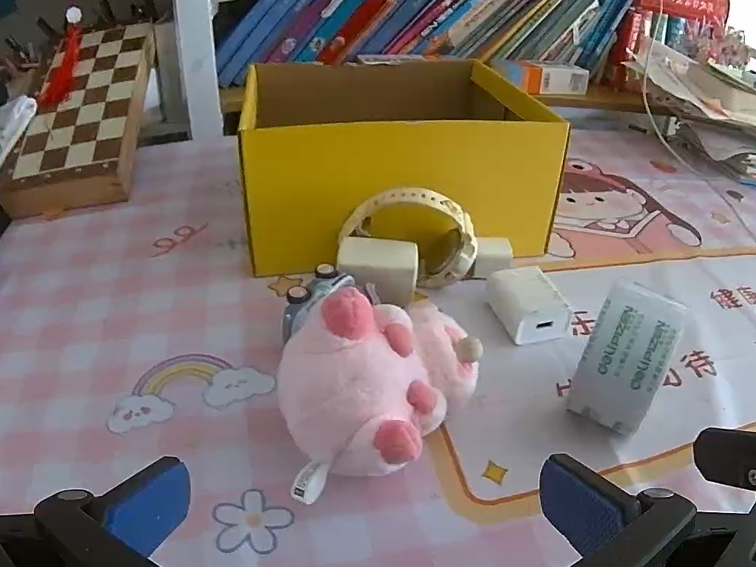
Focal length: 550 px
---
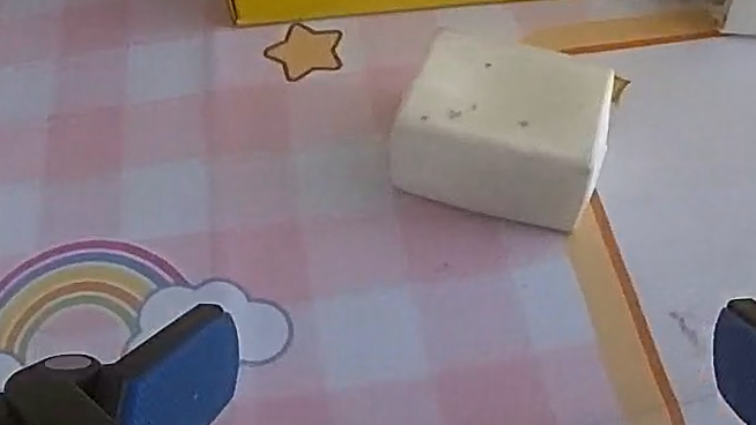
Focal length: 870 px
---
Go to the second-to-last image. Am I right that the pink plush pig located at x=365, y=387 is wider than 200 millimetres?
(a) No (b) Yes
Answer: a
